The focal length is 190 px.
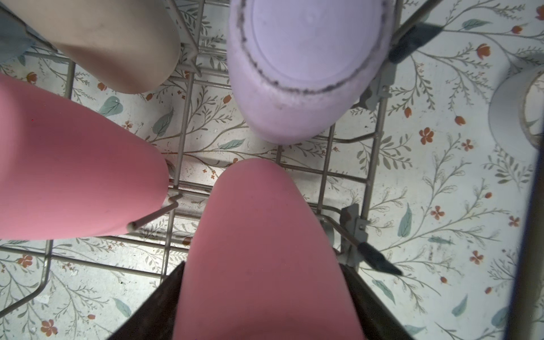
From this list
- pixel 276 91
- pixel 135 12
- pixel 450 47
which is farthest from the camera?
pixel 450 47

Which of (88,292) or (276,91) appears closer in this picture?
(276,91)

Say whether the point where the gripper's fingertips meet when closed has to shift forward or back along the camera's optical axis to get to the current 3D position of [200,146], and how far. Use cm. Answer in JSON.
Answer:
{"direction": "forward", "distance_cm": 11.3}

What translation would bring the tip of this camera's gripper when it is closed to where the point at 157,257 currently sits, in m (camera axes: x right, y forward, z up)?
(-0.113, 0.114, -0.044)

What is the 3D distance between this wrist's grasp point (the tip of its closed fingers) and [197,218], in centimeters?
13.3

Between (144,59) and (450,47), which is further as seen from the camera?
(450,47)

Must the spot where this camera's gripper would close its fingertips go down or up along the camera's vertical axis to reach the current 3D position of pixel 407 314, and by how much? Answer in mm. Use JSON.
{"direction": "down", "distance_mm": 102}

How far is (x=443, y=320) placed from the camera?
208 mm

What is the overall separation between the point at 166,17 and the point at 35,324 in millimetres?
329

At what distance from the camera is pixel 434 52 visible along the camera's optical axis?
8.11 inches

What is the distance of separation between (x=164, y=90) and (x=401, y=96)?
0.848ft

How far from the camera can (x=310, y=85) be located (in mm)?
60

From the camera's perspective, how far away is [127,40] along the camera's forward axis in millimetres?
119

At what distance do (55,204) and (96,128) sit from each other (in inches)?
1.52

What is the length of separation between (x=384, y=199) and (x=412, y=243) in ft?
0.178

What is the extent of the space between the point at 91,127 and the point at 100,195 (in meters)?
0.034

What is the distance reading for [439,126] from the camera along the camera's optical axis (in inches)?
8.13

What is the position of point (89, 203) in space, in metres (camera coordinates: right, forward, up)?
(-0.090, 0.100, -0.019)

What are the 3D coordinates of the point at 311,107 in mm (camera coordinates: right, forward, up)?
(16, 63, 18)

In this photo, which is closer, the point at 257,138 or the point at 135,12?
the point at 135,12

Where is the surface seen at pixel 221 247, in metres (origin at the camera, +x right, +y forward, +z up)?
(-0.015, 0.068, -0.027)

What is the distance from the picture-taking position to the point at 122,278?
20.9cm

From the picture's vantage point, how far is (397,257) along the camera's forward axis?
0.208 metres

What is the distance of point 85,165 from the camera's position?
9.2 cm

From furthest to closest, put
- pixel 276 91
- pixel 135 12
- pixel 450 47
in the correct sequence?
pixel 450 47 > pixel 135 12 > pixel 276 91

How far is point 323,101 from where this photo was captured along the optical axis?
62 mm

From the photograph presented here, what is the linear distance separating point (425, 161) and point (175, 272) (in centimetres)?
25.4
